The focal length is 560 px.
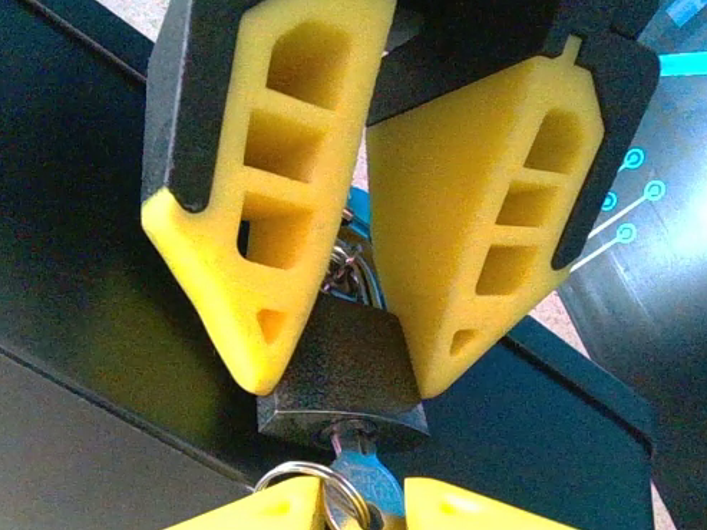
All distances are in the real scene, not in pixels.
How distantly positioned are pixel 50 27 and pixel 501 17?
0.10 metres

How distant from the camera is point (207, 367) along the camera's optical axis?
10.7 cm

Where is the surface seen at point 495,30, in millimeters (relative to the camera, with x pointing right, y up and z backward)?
(24, 40, -97)

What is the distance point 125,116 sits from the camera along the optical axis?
0.13m

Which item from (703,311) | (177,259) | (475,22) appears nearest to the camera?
(177,259)

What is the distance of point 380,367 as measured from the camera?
101 millimetres

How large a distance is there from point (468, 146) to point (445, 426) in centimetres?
6.6

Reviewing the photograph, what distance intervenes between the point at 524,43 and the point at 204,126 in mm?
52

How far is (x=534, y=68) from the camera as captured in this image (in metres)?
0.09

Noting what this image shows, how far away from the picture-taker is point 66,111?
0.395 ft

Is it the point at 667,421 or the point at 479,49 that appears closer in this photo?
the point at 479,49

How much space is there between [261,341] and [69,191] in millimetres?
55

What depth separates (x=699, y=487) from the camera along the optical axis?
0.45 metres

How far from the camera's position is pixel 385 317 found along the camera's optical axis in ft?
0.36

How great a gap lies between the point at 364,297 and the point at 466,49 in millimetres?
55

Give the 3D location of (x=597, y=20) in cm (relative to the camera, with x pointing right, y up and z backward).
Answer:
(3.7, 3.7, -8.8)

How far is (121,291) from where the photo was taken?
106mm

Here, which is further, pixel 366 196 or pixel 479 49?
pixel 366 196

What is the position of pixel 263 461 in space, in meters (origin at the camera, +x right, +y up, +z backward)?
(-0.017, -0.037, -0.103)

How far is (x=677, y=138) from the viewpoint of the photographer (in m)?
0.49

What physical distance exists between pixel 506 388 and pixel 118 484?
97mm

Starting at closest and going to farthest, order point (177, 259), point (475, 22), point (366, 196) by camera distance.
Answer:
point (177, 259)
point (475, 22)
point (366, 196)
